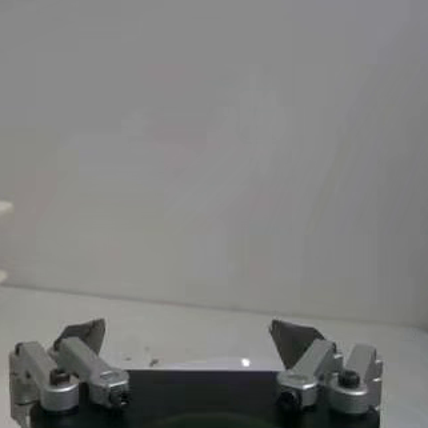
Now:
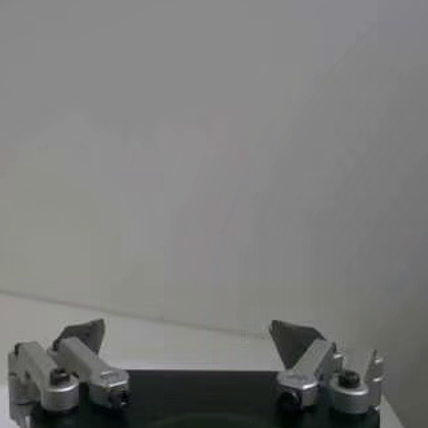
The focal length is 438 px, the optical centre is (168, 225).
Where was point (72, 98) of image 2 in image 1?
[129, 104]
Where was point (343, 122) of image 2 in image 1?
[405, 106]
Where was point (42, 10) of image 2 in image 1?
[92, 20]
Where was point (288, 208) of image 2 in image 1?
[352, 196]
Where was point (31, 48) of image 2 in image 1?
[85, 59]
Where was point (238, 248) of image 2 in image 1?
[302, 238]
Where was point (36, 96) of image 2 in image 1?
[94, 106]
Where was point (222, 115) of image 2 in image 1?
[280, 110]
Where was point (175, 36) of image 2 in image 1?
[228, 35]
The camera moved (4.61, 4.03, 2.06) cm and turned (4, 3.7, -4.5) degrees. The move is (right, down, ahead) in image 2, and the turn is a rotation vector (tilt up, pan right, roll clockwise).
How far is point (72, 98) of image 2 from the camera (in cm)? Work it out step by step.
Match in image 1: (129, 104)
Lens distortion: small
Without the rotation = (129, 104) rotated by (-4, -3.7, 4.5) degrees = (110, 132)
Disparity in x = 110 - 72 = 38 px
Pixels from centre = 110 - 168 = -58 px
Depth = (focal length * move right - pixels from centre * move ahead) / disparity = (438 * 4.61 - (-58) * 2.06) / 38 = (2019.18 - (-119.48)) / 38 = 2138.66 / 38 = 56.3 cm
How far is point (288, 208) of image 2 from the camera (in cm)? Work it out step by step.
Match in image 1: (352, 196)
Lens distortion: small
Without the rotation = (352, 196) rotated by (-4, -3.7, 4.5) degrees = (320, 240)
Disparity in x = 320 - 288 = 32 px
Pixels from centre = 320 - 168 = 152 px
Depth = (focal length * move right - pixels from centre * move ahead) / disparity = (438 * 4.61 - 152 * 2.06) / 32 = (2019.18 - 313.12) / 32 = 1706.06 / 32 = 53.3 cm
